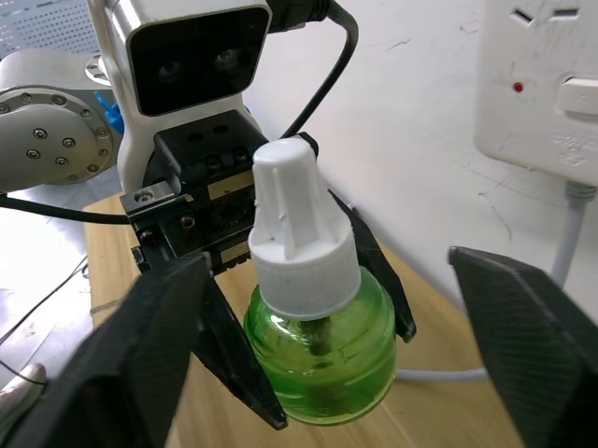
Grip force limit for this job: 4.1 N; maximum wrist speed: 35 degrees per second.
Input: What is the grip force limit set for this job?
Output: 4.1 N
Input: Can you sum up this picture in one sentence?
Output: A second robot arm's black gripper is around a green bottle with a white cap, near a white wall with a socket, while two blurry dark fingers show in the foreground.
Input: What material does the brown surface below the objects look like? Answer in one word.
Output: Wood
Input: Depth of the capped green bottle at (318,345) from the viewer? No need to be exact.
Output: 10 centimetres
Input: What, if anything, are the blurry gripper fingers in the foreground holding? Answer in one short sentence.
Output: They are open and don't appear to be holding anything.
